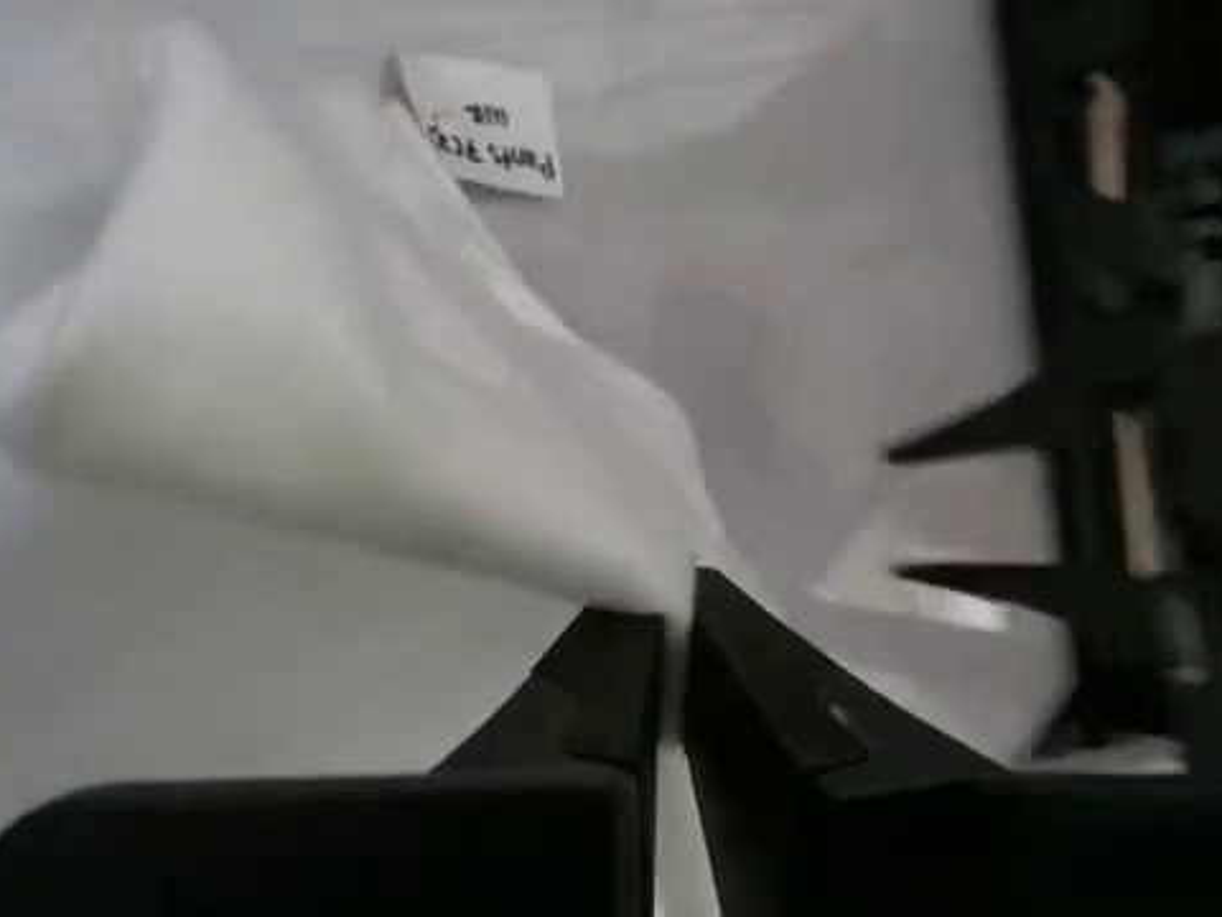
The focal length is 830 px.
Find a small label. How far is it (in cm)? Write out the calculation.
Location: (477, 126)
Edges: (474, 186), (485, 61)
Span in pixels = sqrt((485 - 474)^2 + (186 - 61)^2) = 125 px
Physical span: about 3.4 cm
Depth = focal length * physical span / span in pixels = 830 * 3.4 / 125 = 22.6 cm
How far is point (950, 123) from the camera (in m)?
0.405
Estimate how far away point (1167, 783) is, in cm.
3.5
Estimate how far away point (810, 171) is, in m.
0.326
